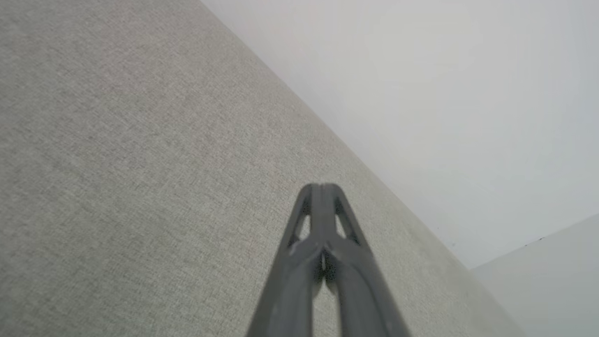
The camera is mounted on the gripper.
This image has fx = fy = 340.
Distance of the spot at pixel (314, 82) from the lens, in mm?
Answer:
600 mm
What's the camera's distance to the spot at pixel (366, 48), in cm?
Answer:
55.3 cm
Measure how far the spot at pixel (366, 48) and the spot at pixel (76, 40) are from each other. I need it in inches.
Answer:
17.0 in
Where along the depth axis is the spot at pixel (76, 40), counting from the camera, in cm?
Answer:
23.1 cm
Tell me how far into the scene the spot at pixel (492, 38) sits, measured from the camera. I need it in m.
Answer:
0.511 m
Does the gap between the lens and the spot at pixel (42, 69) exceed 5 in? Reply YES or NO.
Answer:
YES
